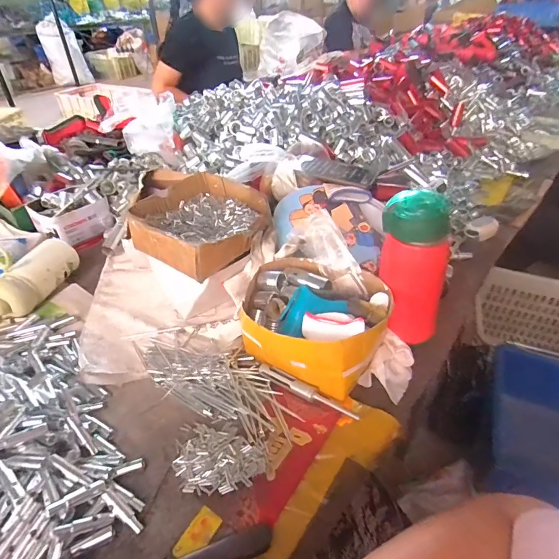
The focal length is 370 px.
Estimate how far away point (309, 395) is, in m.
0.44
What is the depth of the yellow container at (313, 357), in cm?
47.7
